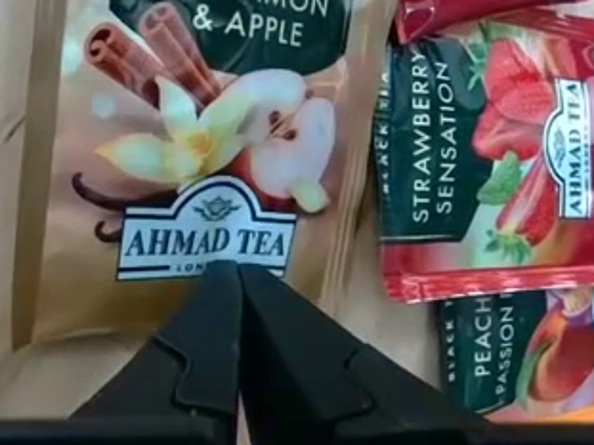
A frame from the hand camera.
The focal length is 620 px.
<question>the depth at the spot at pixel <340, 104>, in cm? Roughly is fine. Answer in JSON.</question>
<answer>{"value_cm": 10}</answer>
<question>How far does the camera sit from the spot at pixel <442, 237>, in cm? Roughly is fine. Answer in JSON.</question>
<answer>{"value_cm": 13}</answer>
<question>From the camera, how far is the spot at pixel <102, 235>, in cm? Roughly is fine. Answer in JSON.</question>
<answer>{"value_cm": 9}</answer>
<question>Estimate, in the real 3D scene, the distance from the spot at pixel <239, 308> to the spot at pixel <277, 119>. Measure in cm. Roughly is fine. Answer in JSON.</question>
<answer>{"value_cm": 3}</answer>
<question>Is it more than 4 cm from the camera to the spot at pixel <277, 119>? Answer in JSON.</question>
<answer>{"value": true}</answer>
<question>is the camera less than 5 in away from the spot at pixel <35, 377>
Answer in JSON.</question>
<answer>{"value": true}</answer>
